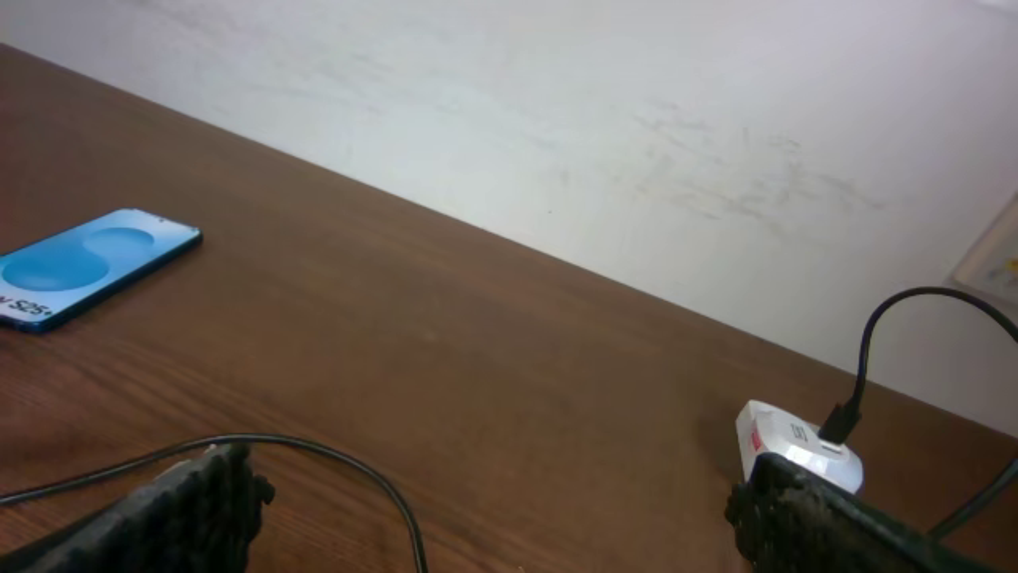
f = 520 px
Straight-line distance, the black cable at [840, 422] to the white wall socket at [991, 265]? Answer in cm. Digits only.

33.4

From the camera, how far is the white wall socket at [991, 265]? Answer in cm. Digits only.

51.4

